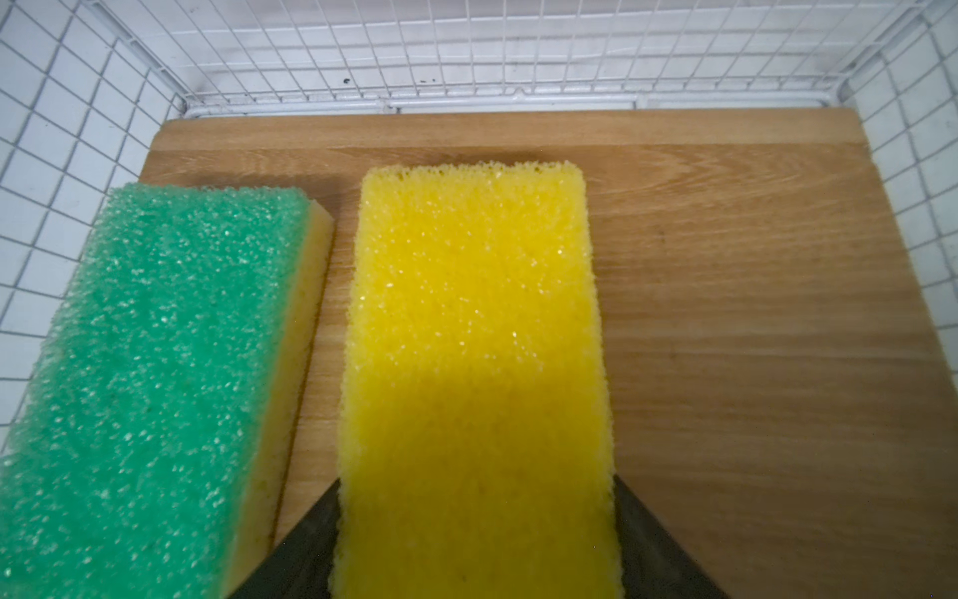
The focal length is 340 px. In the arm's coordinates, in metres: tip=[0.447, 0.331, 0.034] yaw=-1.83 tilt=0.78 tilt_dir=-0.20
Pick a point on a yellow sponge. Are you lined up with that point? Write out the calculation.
Yellow sponge: at (477, 421)
Going straight down, the gripper lands at: (473, 486)
Error right in the image ≈ 0.003 m
Error up in the image ≈ 0.017 m
Image right, in the arm's axes = (cos(yaw), sin(yaw)) = (cos(-1.83), sin(-1.83)) = (-0.256, -0.967)
Image up, in the arm's axes = (-sin(yaw), cos(yaw)) = (0.967, -0.256)
Move = error right × image right + error up × image up = 0.003 × (-0.256, -0.967) + 0.017 × (0.967, -0.256) = (0.016, -0.007) m
New position = tip + move = (0.447, 0.331) + (0.016, -0.007) = (0.463, 0.324) m
Length of the move = √(0.016² + (-0.007)²) = 0.017 m
Lined up (within 0.02 m)? 0.017 < 0.02, so yes
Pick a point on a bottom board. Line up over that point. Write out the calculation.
Bottom board: at (786, 408)
Going straight down, the gripper lands at: (473, 486)
Error right in the image ≈ 0.094 m
Error up in the image ≈ 0.019 m
Image right, in the arm's axes = (cos(yaw), sin(yaw)) = (cos(-1.83), sin(-1.83)) = (-0.256, -0.967)
Image up, in the arm's axes = (-sin(yaw), cos(yaw)) = (0.967, -0.256)
Move = error right × image right + error up × image up = 0.094 × (-0.256, -0.967) + 0.019 × (0.967, -0.256) = (-0.006, -0.096) m
New position = tip + move = (0.447, 0.331) + (-0.006, -0.096) = (0.441, 0.235) m
Length of the move = √((-0.006)² + (-0.096)²) = 0.096 m
Lined up to begin with (within 0.02 m)? 0.096 ≥ 0.02, so no
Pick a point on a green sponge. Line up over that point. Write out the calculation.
Green sponge: at (144, 466)
Going straight down, the gripper lands at: (473, 486)
Error right in the image ≈ -0.087 m
Error up in the image ≈ 0.007 m
Image right, in the arm's axes = (cos(yaw), sin(yaw)) = (cos(-1.83), sin(-1.83)) = (-0.256, -0.967)
Image up, in the arm's axes = (-sin(yaw), cos(yaw)) = (0.967, -0.256)
Move = error right × image right + error up × image up = -0.087 × (-0.256, -0.967) + 0.007 × (0.967, -0.256) = (0.029, 0.082) m
New position = tip + move = (0.447, 0.331) + (0.029, 0.082) = (0.476, 0.413) m
Length of the move = √(0.029² + 0.082²) = 0.087 m
Lined up to begin with (within 0.02 m)? 0.087 ≥ 0.02, so no
